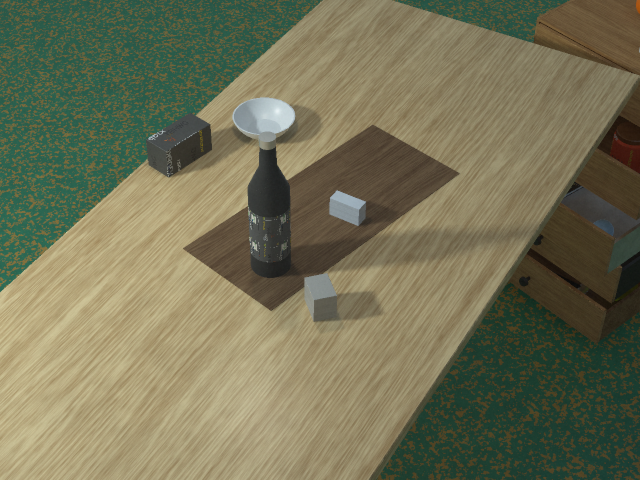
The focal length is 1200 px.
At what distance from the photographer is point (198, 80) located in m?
4.030

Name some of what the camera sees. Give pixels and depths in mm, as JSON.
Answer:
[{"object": "bottle", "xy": [269, 213], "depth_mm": 2134}, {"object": "block", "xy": [320, 297], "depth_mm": 2128}]

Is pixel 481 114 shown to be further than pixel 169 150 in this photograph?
Yes

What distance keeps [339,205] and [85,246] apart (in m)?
0.495

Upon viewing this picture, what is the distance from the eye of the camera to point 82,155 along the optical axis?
12.230 feet

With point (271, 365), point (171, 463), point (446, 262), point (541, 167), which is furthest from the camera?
point (541, 167)

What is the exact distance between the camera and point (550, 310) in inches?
127.10

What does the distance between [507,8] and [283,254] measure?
2450 mm

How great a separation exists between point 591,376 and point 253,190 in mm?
1323

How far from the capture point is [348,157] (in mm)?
2509

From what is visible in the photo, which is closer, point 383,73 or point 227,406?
point 227,406

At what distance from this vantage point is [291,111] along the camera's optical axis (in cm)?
257.0

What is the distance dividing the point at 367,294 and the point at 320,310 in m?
0.113

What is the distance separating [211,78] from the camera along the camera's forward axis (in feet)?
13.251

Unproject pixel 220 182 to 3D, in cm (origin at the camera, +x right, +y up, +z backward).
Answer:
(-20.2, 11.7, -244.8)

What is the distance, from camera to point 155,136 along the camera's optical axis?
2.448 metres

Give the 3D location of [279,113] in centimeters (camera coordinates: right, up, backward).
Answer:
(-8.7, 27.3, -259.5)

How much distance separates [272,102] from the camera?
2599 mm
